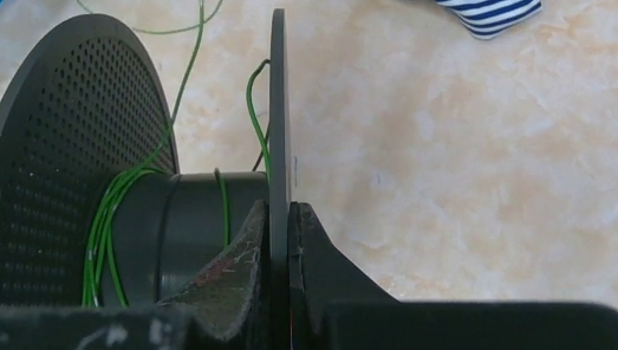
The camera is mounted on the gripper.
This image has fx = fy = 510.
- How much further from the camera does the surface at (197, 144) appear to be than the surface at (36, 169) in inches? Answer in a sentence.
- Taking the surface at (36, 169) as the reference, the surface at (197, 144) is farther away by 11.8 inches.
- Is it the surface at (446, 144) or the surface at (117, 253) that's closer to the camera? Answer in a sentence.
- For the surface at (446, 144) versus the surface at (117, 253), closer to the camera is the surface at (117, 253).
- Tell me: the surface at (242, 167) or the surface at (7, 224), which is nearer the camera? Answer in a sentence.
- In the comparison between the surface at (242, 167) and the surface at (7, 224), the closer to the camera is the surface at (7, 224).
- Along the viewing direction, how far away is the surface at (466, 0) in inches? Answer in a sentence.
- The distance from the camera to the surface at (466, 0) comes out to 15.4 inches.
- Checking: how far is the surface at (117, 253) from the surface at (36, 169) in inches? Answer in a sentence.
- The surface at (36, 169) lies at a distance from the surface at (117, 253) of about 1.6 inches.
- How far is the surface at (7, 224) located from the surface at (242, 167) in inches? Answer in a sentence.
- The surface at (242, 167) lies at a distance from the surface at (7, 224) of about 12.0 inches.
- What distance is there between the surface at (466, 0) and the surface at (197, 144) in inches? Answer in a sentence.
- Measured point to point, the surface at (466, 0) and the surface at (197, 144) are 9.7 inches apart.
